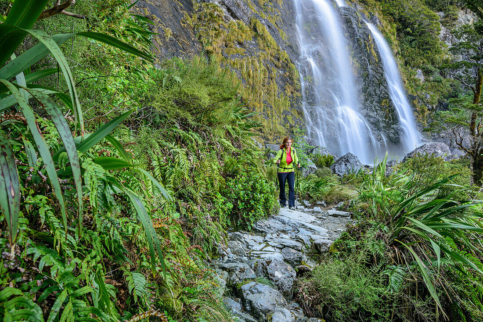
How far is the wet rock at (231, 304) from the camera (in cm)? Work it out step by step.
Endpoints: (222, 300), (241, 309)
Real size ≈ 19.3 cm
Size in the image = √((241 - 222)² + (309 - 300)²) = 21 px
Focal length ≈ 230 px
Distance = focal length · real size / size in the image = 230 · 19.3 / 21 = 211.4 cm
